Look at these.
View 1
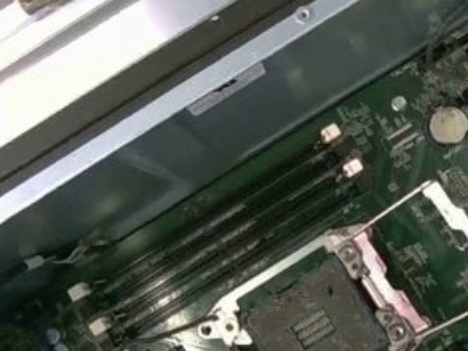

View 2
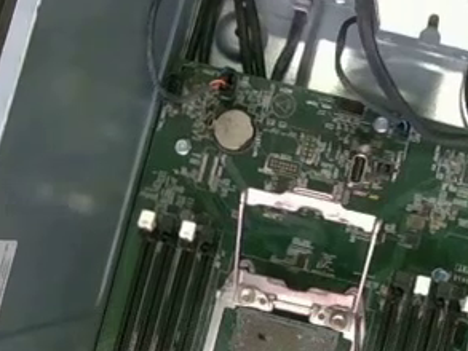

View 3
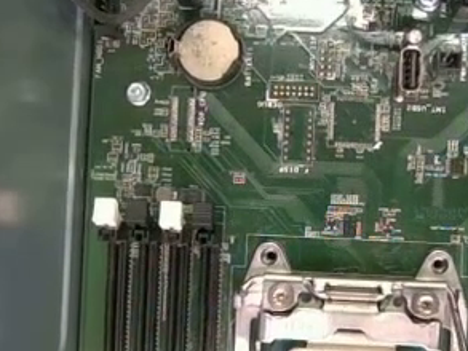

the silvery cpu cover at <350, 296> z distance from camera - 198 mm
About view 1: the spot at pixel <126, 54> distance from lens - 377 mm
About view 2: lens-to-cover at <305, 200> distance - 266 mm
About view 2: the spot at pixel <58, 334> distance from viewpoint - 281 mm
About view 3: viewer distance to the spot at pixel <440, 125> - 203 mm
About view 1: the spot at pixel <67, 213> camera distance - 265 mm
